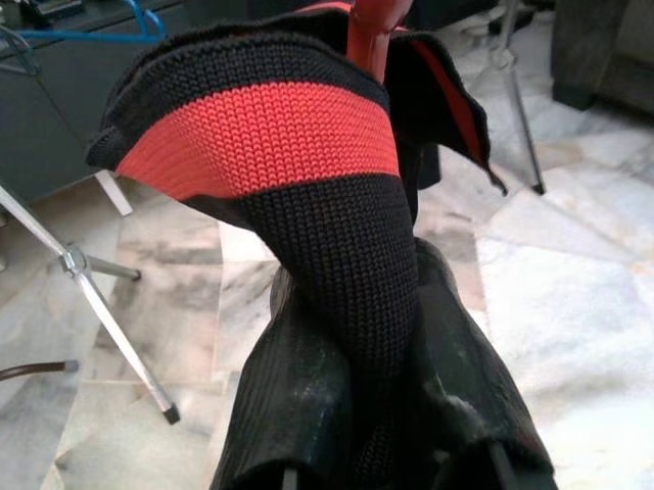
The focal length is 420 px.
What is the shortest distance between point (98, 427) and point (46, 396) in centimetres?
17.1

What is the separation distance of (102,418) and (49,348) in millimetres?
274

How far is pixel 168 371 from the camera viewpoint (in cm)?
92.2

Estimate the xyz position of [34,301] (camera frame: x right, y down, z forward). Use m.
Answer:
(-0.806, 0.151, 1.125)

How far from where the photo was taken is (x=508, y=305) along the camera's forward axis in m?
0.914

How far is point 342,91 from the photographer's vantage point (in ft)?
0.198

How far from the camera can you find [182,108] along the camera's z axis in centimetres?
5.9

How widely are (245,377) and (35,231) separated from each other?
32.06 inches

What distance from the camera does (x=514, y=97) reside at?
105.5 centimetres

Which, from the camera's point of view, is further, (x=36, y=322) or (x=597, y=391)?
(x=36, y=322)

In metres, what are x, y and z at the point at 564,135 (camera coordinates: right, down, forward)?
(0.734, -0.348, 1.289)

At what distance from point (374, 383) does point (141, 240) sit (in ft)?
4.273

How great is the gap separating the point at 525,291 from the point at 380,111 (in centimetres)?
97.6

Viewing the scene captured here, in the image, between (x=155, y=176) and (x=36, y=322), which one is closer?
(x=155, y=176)

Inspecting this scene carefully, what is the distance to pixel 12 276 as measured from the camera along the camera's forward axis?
120.7 centimetres

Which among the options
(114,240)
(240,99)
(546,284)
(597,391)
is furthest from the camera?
(114,240)

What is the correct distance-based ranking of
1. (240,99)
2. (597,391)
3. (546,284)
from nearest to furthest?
(240,99)
(597,391)
(546,284)

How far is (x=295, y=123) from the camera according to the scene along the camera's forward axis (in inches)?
2.26

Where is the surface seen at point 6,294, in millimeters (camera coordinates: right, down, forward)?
(-907, 135, 1158)

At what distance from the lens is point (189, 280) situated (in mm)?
1100

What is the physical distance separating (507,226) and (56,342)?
117.2 cm

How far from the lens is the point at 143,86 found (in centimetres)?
6.2

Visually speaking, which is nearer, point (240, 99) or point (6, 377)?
point (240, 99)
